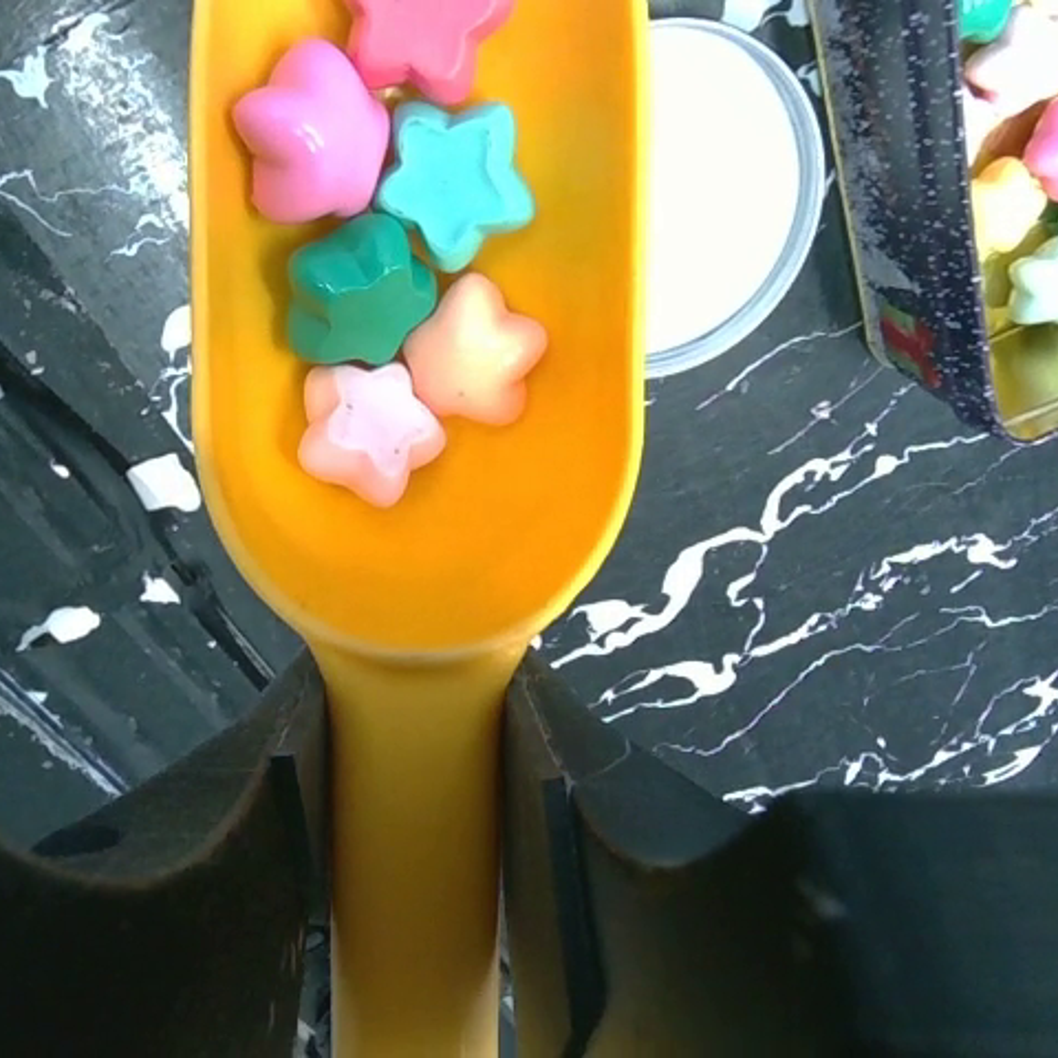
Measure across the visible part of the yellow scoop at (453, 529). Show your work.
True size ≈ 5.2 cm
Opposite edges: (219, 529), (616, 529)
Size in pixels = 616 - 219 = 397 px
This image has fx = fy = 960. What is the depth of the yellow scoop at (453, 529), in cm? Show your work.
Depth = focal length · true size / size in pixels = 960 · 5.2 / 397 = 12.6 cm
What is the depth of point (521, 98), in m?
0.13
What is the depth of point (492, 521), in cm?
13.8
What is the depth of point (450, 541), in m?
0.14
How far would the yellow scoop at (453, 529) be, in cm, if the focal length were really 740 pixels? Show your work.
Depth = focal length · true size / size in pixels = 740 · 5.2 / 397 = 9.7 cm
